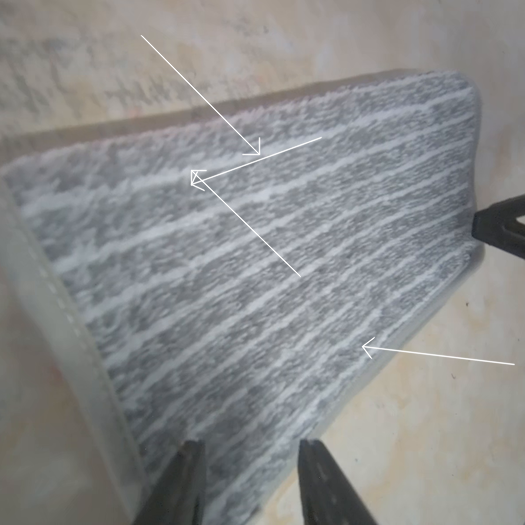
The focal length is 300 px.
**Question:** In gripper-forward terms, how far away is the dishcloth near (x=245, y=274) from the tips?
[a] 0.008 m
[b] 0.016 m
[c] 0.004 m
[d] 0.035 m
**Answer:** [d] 0.035 m

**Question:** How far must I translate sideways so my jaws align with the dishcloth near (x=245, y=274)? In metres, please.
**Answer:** 0.002 m right

